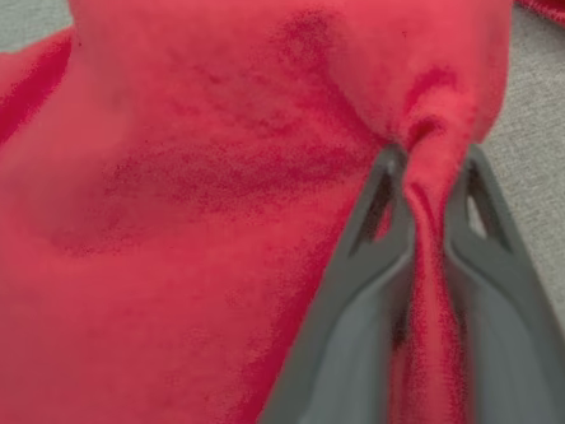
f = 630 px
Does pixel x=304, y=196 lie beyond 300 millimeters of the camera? Nope
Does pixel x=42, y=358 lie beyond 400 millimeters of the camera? Nope
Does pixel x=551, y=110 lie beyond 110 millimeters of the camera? Yep
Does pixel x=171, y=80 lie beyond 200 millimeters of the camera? Nope
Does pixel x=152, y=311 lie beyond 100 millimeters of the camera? Yep
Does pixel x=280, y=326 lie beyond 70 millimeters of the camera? Yep
